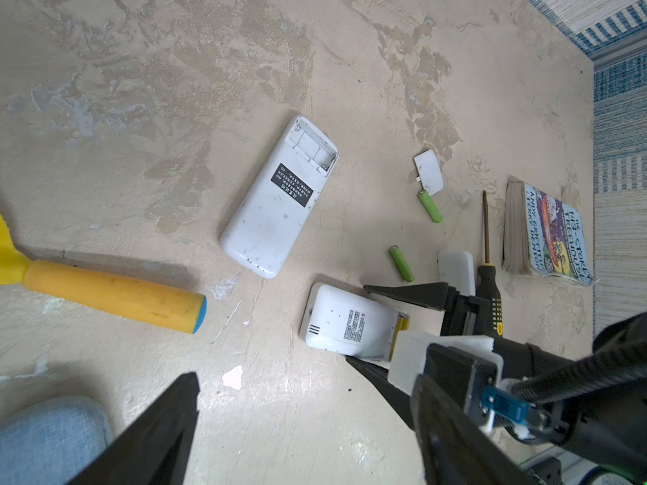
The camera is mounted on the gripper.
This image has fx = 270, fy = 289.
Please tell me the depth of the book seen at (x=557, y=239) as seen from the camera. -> 46.1 cm.
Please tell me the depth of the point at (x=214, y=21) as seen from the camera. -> 21.3 cm.
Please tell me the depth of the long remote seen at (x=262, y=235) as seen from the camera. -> 21.4 cm.
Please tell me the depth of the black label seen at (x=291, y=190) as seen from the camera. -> 22.7 cm.
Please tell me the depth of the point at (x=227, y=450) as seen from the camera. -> 21.8 cm.
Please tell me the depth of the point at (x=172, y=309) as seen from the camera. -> 16.9 cm.
